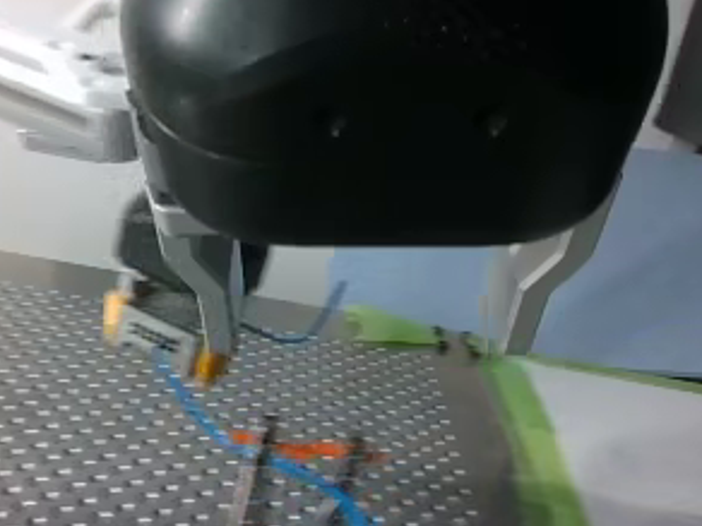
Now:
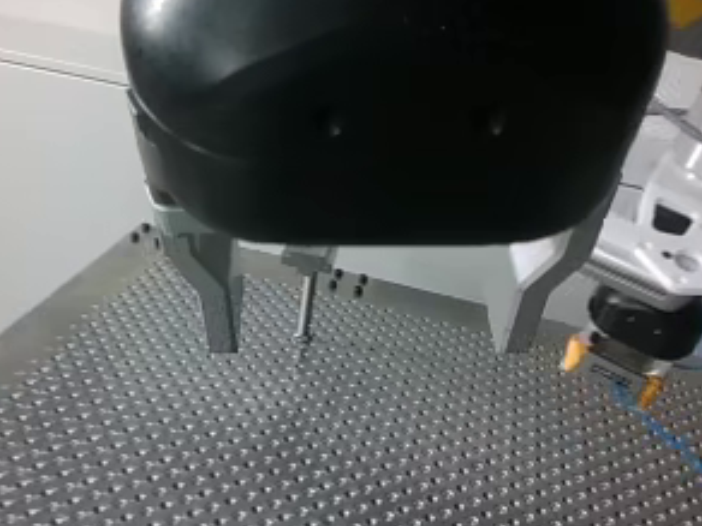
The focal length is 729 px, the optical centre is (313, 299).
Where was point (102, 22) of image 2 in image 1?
out of view
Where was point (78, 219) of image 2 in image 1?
out of view
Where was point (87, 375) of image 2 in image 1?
out of view
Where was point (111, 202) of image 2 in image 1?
out of view
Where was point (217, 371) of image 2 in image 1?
out of view
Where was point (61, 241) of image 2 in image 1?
out of view
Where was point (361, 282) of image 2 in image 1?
out of view
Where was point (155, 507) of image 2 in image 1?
out of view
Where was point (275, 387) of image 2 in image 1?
out of view
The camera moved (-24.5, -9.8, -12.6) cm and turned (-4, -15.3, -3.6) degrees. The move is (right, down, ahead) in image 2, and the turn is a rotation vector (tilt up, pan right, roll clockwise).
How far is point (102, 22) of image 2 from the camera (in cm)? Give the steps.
Same point in image 1: out of view, so can't triangulate
Depth ≈ 148.2 cm
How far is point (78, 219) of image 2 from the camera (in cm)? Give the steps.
Same point in image 1: out of view, so can't triangulate
Depth ≈ 148.2 cm
